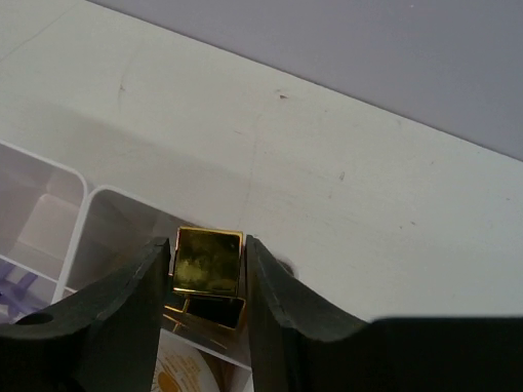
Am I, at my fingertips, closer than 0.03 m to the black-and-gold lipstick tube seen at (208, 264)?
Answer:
Yes
